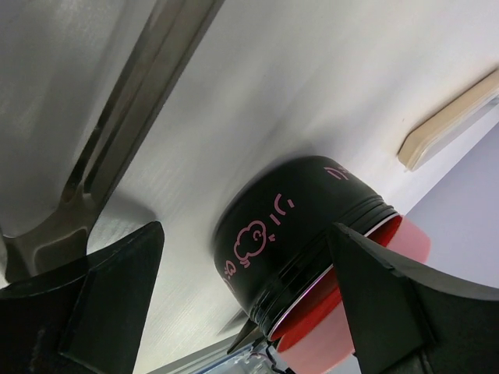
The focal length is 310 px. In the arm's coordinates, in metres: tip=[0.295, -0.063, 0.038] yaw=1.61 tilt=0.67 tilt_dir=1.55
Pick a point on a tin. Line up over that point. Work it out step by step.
Tin: at (447, 120)
Spot straight below the gripper: (211, 189)
Offset right in the image ≈ 0.278 m
Offset up in the image ≈ -0.074 m (as if seen from straight overhead; perspective puts the point's pixel above the landing spot)
Image right, in the arm's axes = (cos(yaw), sin(yaw)) = (cos(1.61), sin(1.61)) = (-0.039, 0.999)
Image up, in the arm's axes = (-sin(yaw), cos(yaw)) = (-0.999, -0.039)
Move = offset right × image right + offset up × image up = 0.278 × (-0.039, 0.999) + (-0.074) × (-0.999, -0.039) = (0.063, 0.281) m
Target = tip + move = (0.295, -0.063) + (0.063, 0.281) = (0.358, 0.218) m
Length of the move = √(0.063² + 0.281²) = 0.288 m
Lined up to begin with (within 0.02 m)? 0.288 ≥ 0.02, so no
